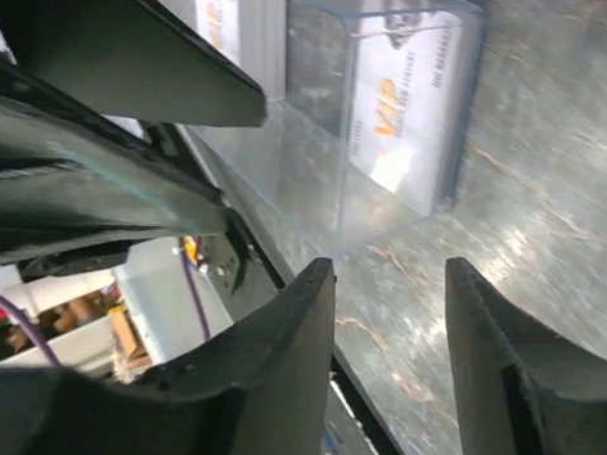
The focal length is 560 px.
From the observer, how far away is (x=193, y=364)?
82 millimetres

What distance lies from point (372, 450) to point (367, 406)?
0.028m

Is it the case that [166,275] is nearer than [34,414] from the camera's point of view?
No

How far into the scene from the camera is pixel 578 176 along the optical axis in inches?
6.98

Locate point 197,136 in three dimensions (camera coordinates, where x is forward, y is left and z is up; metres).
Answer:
(0.480, 0.086, 0.076)

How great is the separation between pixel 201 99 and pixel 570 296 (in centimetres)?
14.7

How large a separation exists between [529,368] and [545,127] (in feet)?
0.444

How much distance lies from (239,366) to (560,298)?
16.2 cm

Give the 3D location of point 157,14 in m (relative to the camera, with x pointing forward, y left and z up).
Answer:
(0.160, 0.040, 0.059)

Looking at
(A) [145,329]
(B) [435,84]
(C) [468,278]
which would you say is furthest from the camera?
(A) [145,329]

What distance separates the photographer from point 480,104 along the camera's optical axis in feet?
0.675

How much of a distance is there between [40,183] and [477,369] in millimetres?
108

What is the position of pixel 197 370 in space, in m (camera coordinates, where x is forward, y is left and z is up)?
(0.078, 0.014, -0.019)

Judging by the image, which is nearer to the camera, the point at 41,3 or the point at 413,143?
the point at 41,3

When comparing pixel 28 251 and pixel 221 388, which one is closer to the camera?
pixel 221 388

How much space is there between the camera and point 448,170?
22.5 cm

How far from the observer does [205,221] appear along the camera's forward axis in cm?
14.5

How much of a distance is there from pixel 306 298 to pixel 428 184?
0.130 metres

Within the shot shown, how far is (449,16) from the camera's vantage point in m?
0.190

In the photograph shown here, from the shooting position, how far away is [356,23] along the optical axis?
0.785 ft

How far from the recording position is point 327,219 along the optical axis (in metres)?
0.337

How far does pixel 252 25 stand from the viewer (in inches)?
11.91

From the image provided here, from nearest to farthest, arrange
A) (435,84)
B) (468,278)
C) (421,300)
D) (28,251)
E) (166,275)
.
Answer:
(468,278) < (28,251) < (435,84) < (421,300) < (166,275)
